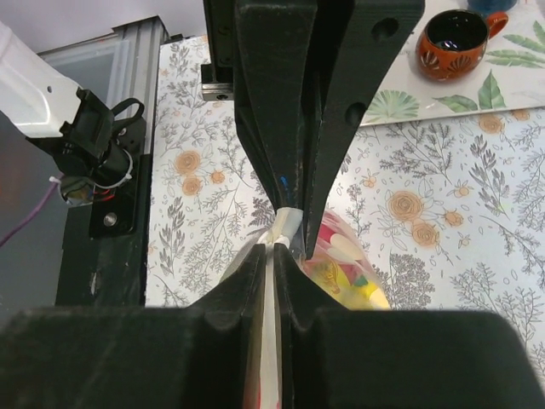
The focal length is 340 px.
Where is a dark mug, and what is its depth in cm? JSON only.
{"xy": [451, 47], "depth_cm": 43.9}
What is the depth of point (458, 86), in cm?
44.8
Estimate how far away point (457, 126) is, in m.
0.433
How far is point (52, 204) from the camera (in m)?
0.506
